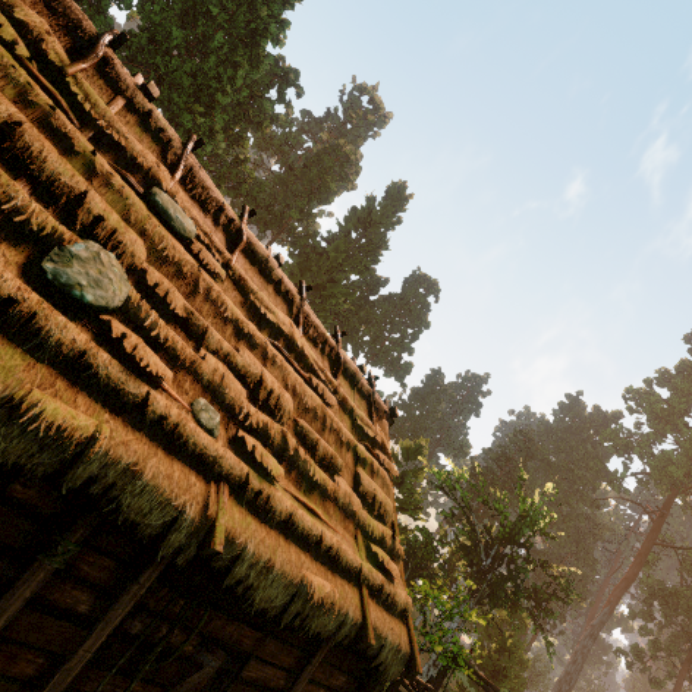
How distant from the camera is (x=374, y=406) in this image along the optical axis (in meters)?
13.2

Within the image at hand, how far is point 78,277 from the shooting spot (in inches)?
202

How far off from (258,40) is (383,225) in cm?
2399

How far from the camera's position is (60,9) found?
6758mm

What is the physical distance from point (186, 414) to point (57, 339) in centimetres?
193

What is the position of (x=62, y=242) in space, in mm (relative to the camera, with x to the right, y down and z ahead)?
(-3238, -1187, 5304)

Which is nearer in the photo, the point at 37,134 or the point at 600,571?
the point at 37,134

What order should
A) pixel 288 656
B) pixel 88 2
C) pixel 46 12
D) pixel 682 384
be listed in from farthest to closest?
pixel 682 384, pixel 88 2, pixel 288 656, pixel 46 12

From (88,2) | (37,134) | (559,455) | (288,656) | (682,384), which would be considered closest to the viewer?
(37,134)

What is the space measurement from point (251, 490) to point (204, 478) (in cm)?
81

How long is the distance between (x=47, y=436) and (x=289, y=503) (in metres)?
3.94

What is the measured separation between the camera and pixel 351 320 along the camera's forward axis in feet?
175

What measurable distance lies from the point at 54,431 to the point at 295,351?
5.82 metres

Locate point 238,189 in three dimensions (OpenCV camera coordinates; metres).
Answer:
(-9.34, -13.56, 39.94)

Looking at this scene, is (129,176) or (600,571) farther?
(600,571)

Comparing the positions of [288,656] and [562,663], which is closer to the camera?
[288,656]

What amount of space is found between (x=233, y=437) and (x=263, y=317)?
293cm

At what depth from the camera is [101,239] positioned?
6074 millimetres

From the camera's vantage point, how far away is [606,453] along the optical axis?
64323 mm

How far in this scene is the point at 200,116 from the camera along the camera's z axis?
2801 cm

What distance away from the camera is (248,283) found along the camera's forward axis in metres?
8.95

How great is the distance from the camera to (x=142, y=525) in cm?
541

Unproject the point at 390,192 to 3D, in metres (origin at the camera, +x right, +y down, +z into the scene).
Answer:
(5.21, -18.00, 53.99)
